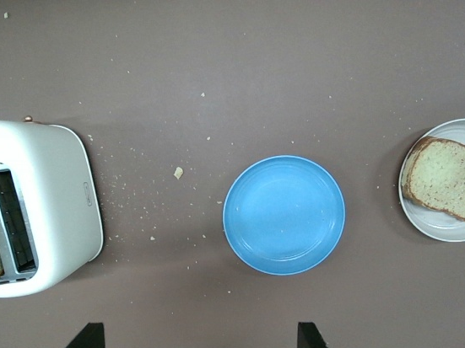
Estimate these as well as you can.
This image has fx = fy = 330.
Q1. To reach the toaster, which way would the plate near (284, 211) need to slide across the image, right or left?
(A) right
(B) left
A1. (B) left

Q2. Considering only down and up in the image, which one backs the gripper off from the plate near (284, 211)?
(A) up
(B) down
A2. (B) down

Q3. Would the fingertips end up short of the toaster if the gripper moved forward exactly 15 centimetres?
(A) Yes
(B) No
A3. (A) Yes

